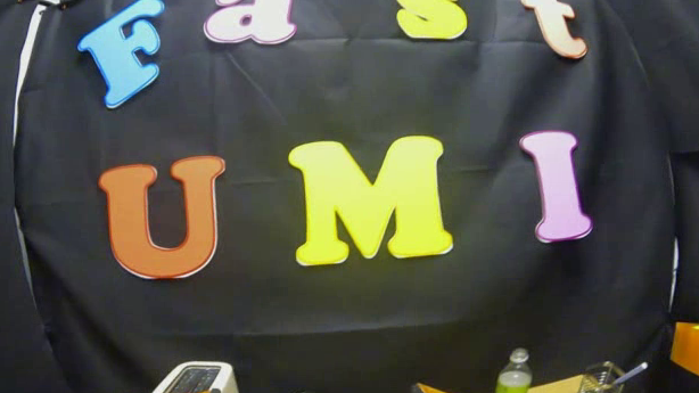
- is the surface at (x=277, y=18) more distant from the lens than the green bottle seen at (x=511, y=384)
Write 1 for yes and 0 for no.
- 1
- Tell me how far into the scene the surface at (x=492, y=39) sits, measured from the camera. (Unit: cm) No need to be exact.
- It's 79 cm away.
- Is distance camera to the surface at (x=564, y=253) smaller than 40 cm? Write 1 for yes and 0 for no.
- 0
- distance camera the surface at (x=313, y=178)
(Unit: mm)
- It's roughly 738 mm from the lens.
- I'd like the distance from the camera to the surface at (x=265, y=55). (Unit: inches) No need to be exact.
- The surface at (x=265, y=55) sits about 30 in away.
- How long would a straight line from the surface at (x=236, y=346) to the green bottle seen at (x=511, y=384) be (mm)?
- Looks like 560 mm.
